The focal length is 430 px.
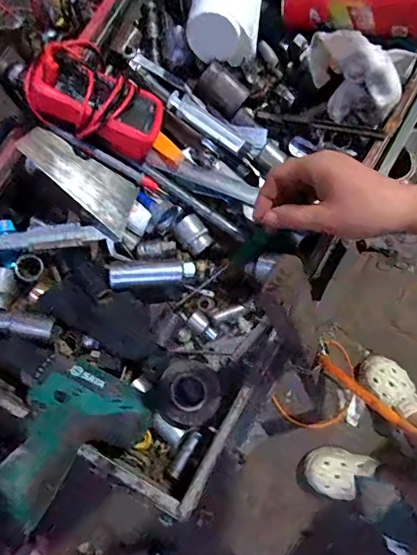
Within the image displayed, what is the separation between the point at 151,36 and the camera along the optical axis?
20.66 inches

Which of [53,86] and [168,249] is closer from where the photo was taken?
[53,86]

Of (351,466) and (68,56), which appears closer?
(68,56)

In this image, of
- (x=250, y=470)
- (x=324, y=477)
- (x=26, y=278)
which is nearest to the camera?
(x=26, y=278)

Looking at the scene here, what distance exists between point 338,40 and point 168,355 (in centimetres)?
36.1

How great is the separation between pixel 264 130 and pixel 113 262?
230mm

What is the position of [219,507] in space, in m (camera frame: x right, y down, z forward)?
(0.030, 0.617, 1.160)

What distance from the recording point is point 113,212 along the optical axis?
467 mm

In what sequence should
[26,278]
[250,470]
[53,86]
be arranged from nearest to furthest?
1. [53,86]
2. [26,278]
3. [250,470]

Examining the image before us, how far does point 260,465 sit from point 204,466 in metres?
0.850

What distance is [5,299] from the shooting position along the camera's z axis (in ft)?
1.555

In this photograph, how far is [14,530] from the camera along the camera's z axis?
1074mm

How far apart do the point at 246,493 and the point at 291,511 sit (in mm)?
134

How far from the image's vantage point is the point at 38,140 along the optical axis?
445mm

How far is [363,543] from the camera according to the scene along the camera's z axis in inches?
45.42

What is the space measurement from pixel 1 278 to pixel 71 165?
0.481 feet

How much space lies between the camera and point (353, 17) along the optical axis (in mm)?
467

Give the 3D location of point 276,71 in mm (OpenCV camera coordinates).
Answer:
(82, -249, 523)

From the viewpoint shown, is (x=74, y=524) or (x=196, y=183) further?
(x=74, y=524)

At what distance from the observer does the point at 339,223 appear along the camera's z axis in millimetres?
352

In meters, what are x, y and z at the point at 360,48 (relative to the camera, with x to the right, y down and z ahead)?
(0.147, -0.223, 0.420)

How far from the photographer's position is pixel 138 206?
18.99 inches

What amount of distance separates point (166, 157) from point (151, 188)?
0.133 ft
